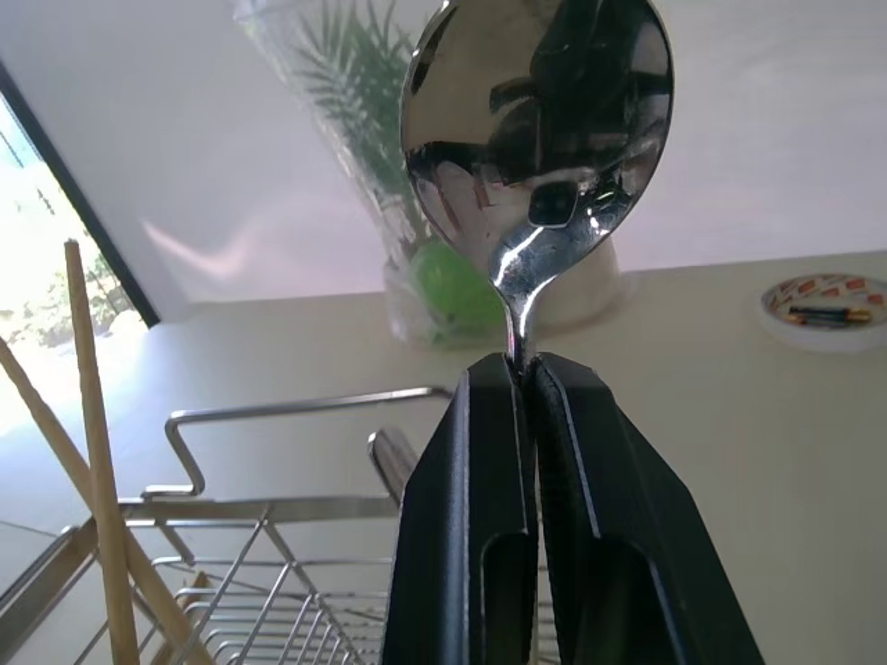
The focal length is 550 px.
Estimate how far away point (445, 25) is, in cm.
9.4
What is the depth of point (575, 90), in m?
0.10
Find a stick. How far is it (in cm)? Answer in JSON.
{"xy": [108, 522], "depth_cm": 18.8}
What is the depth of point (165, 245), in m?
0.94
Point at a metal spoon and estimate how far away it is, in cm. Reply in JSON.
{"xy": [537, 100], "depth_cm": 9.9}
